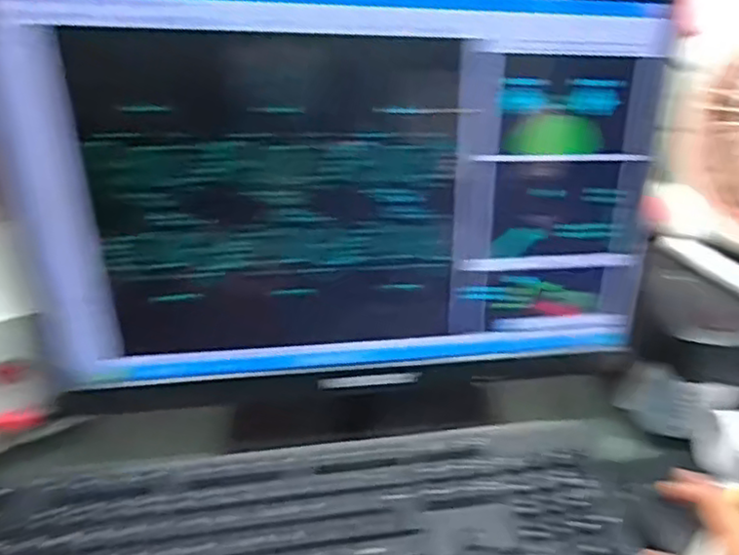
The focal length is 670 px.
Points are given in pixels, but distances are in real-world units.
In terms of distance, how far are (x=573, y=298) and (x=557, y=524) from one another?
17.5 cm

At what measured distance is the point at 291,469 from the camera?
48.5 centimetres

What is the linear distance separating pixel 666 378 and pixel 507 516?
0.642ft

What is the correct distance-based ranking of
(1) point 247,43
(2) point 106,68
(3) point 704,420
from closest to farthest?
(3) point 704,420, (2) point 106,68, (1) point 247,43

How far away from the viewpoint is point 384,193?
1.566 feet

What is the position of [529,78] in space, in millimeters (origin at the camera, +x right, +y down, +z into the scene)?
(108, -132, 451)

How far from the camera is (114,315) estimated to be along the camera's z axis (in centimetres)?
49.3

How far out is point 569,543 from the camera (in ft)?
1.422

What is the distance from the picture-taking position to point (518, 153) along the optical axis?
471 millimetres

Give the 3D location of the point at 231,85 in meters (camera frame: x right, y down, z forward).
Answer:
(-0.176, -0.251, 0.951)

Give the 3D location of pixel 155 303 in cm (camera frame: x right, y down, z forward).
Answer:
(-14.6, 2.0, 49.3)

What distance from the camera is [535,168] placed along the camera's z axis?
0.477m

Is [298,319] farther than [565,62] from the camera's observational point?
Yes

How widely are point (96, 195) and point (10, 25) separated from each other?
0.104 metres

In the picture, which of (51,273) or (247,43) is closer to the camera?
(51,273)

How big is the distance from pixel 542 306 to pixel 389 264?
0.125 m

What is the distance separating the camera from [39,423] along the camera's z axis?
0.541 meters

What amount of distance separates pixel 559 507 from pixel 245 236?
0.292 meters

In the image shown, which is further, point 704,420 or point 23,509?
point 704,420

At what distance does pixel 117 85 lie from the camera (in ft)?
2.819

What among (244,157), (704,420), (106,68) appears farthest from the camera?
(106,68)

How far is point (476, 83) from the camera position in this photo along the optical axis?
45.2 centimetres

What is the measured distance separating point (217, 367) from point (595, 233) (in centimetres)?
30.1
